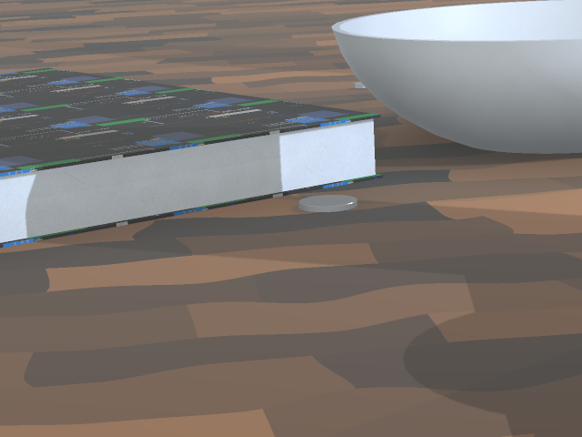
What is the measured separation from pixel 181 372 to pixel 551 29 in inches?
14.90

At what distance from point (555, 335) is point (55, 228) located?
0.178 metres

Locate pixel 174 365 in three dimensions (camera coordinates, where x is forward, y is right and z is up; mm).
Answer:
(335, -25, -31)

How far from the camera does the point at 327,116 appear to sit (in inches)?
20.95

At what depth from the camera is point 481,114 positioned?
1.769 feet

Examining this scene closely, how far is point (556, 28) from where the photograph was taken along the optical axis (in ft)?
2.185

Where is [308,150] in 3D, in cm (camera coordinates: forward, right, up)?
(51.7, 0.6, 2.2)

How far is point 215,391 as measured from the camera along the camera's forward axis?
316 mm

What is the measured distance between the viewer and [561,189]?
19.69 inches

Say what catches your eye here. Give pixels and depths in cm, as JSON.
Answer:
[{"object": "coin", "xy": [327, 203], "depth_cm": 48.6}]

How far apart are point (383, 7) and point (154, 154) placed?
2.575ft

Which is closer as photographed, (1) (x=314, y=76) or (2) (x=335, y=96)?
(2) (x=335, y=96)

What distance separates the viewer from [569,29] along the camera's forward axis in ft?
2.182

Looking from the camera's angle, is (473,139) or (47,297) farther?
(473,139)

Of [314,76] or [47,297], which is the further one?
[314,76]

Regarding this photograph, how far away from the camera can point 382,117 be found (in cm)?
66.9

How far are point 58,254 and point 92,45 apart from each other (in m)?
0.619

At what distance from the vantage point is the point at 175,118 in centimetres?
54.3
